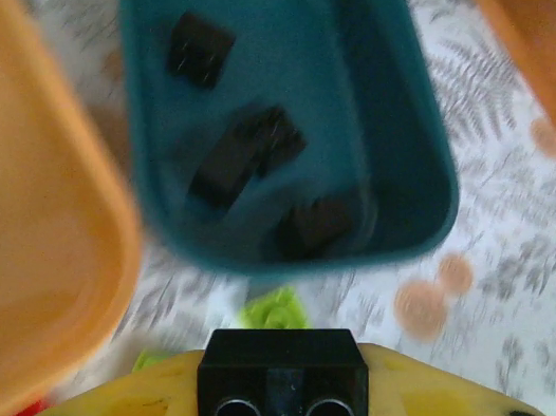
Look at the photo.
From the lens, the teal tub seen at (315, 71) is about 11.4 inches away.
Along the camera's viewing axis, the point at (19, 170) is 8.0 inches out.
Between the black brick seen at (283, 371) and the point at (253, 220), the lens is nearest to the black brick seen at (283, 371).
The range from the camera to the point at (254, 115) is 9.5 inches.
The distance from the camera to the point at (407, 171) comes out to 9.7 inches.
The point at (507, 156) sits 13.3 inches from the camera.
The distance of the black brick seen at (283, 371) from the teal tub seen at (315, 71) is about 10.2 inches.
